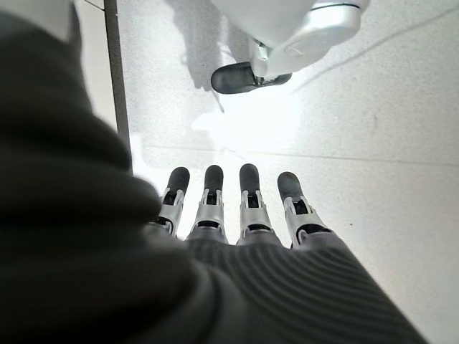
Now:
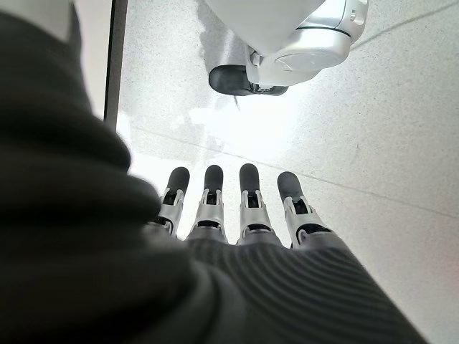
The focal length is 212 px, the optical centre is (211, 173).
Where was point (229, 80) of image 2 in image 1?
[232, 79]
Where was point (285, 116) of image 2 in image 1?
[295, 102]
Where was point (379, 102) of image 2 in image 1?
[387, 68]
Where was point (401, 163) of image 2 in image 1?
[423, 124]
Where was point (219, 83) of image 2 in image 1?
[223, 84]
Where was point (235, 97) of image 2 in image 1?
[240, 95]
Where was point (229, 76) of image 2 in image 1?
[231, 75]
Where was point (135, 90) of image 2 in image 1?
[142, 110]
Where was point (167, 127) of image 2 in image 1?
[179, 138]
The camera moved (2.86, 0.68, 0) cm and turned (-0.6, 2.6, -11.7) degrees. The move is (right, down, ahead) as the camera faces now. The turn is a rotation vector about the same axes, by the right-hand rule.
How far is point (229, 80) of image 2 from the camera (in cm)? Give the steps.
Same point in image 1: (232, 79)
Lens distortion: small
Corrected for the turn = (232, 79) rotated by (0.6, -2.6, 11.7) degrees = (241, 82)
Parallax in x = 241 - 229 = 12 px
Pixels from centre = 241 - 211 = 30 px
Depth = (focal length * move right - pixels from centre * move ahead) / parallax = (212 * 2.86 - 30 * 0) / 12 = (606.32 - 0) / 12 = 606.32 / 12 = 50.5 cm
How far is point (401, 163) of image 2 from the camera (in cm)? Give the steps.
Same point in image 1: (423, 124)
Lens distortion: small
Corrected for the turn = (423, 124) rotated by (0.6, -2.6, 11.7) degrees = (410, 165)
Parallax in x = 410 - 401 = 9 px, too small to triangulate
Estimated depth ~ 54.3 cm
